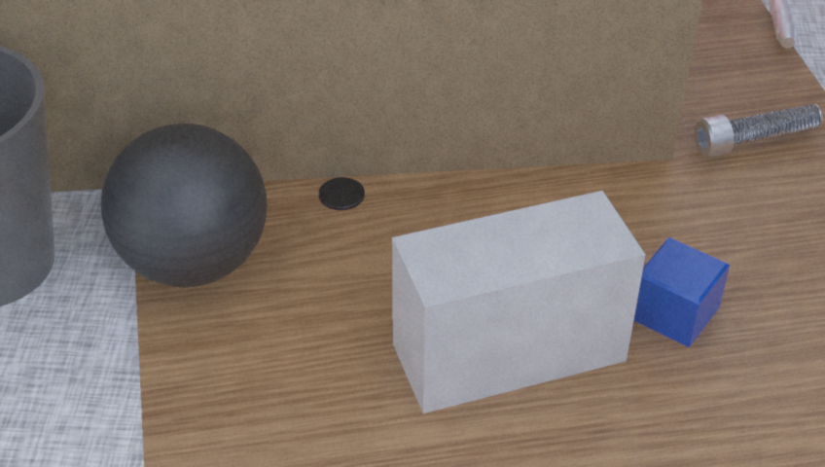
> Not the length, the width: how wide is the coin?
0.8 inches
> How far is the bolt from where the picture was taken?
23.4 inches
